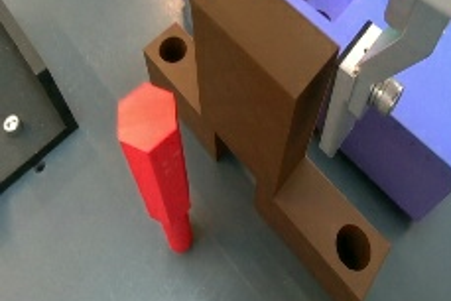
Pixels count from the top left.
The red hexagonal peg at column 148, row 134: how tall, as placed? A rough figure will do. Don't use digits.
One hundred millimetres.
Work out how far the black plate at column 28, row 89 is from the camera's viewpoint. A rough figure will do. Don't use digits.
Two hundred twenty-three millimetres.
